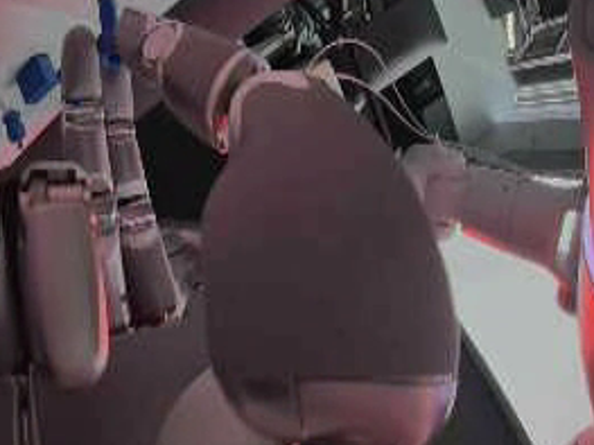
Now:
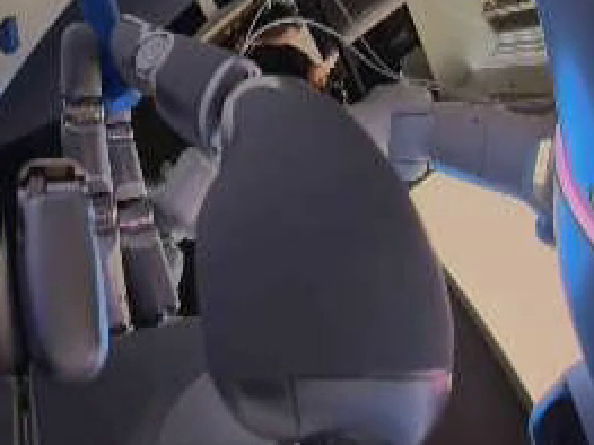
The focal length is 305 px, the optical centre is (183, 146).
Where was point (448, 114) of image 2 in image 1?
[480, 179]
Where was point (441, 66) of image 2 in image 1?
[464, 118]
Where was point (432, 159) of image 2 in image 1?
[461, 223]
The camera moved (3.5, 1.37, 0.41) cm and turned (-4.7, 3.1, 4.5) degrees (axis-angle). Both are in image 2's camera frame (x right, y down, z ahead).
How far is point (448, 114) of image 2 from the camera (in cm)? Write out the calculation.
Same point in image 1: (480, 179)
Lens distortion: too large to triangulate
Depth by eye ≈ 33.3 cm
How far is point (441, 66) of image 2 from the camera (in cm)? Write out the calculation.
Same point in image 1: (464, 118)
Lens distortion: too large to triangulate
Depth by eye ≈ 205.8 cm
